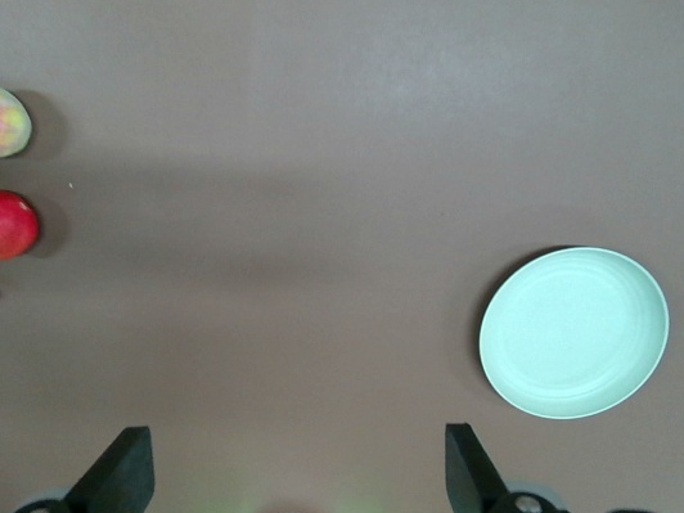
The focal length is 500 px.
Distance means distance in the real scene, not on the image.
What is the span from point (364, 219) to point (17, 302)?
45.5 centimetres

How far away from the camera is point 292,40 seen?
0.533 m

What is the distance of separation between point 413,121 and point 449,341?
27.4 centimetres

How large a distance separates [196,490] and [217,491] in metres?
0.031

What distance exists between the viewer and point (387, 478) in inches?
27.16

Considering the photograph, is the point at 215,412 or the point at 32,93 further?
the point at 215,412

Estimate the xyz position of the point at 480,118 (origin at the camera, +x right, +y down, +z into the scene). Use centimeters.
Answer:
(15.4, -15.3, 55.4)

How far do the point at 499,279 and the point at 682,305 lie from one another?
0.746 feet

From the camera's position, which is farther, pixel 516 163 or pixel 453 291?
pixel 453 291

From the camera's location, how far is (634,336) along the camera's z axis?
2.043ft

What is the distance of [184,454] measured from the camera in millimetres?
683

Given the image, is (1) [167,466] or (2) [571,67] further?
(1) [167,466]

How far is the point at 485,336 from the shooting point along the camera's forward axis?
2.008ft

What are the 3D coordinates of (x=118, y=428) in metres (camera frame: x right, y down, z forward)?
(-0.306, 0.236, 0.674)

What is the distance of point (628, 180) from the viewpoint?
571 mm

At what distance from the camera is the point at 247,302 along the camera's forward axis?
2.032 ft

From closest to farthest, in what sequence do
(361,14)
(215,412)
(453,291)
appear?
(361,14), (453,291), (215,412)

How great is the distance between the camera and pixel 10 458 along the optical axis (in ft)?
2.264

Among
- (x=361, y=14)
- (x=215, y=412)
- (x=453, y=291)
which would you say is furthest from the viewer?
(x=215, y=412)

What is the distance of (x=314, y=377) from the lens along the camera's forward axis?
647mm

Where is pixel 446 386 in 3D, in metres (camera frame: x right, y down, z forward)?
(0.136, 0.168, 0.648)

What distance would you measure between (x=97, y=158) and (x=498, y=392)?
574mm

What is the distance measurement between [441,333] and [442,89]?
0.292 metres
